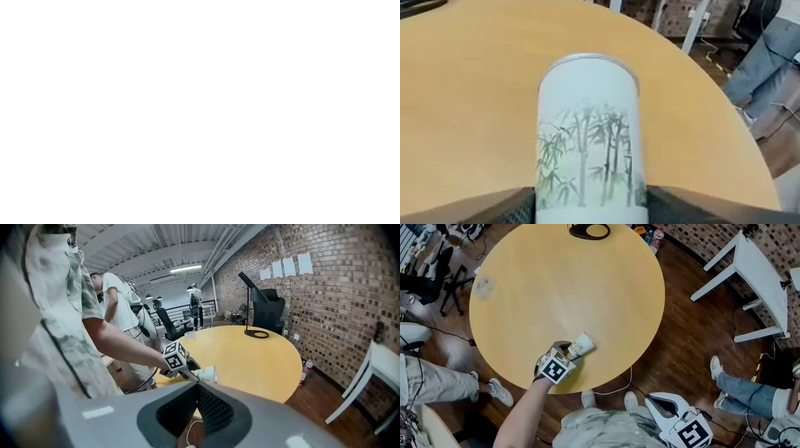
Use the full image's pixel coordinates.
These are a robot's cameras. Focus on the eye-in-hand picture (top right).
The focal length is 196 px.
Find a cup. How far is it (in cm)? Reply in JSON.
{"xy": [588, 147], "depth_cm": 8.0}
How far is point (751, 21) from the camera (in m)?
1.644
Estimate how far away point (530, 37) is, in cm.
28.6
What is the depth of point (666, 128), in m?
0.168
